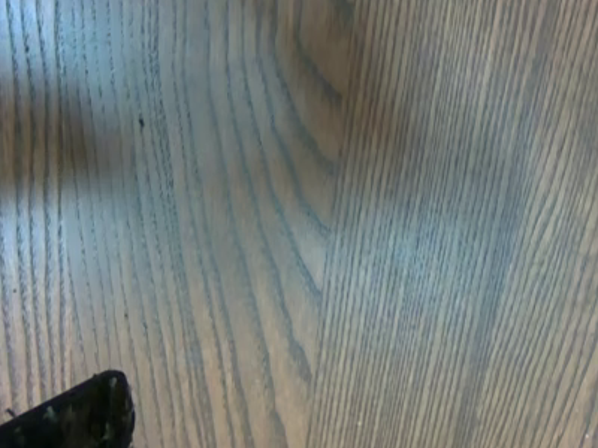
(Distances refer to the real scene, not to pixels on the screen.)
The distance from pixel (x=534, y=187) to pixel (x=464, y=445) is 14.9 cm.
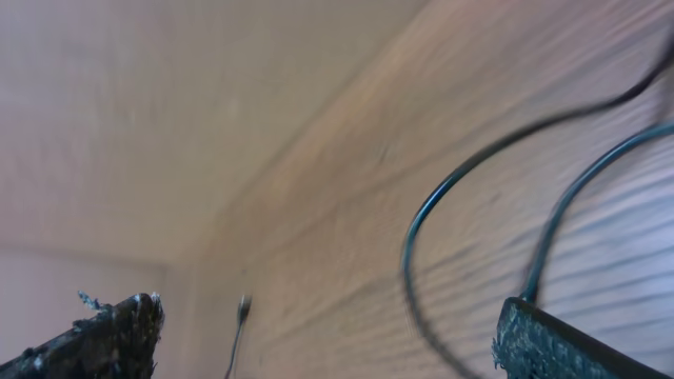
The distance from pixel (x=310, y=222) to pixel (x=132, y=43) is 29.2 cm.
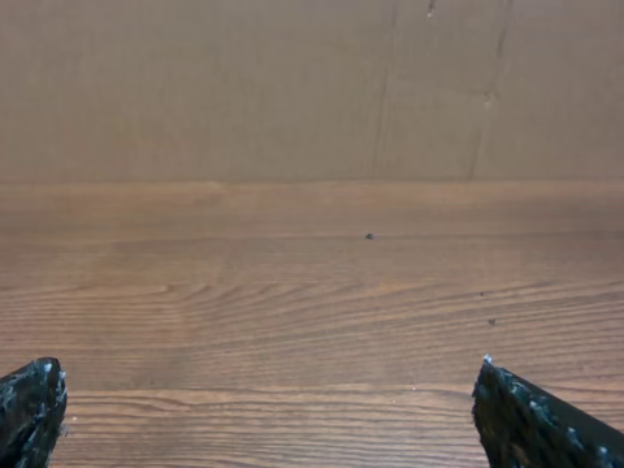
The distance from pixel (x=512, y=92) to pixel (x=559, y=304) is 33.0 cm.
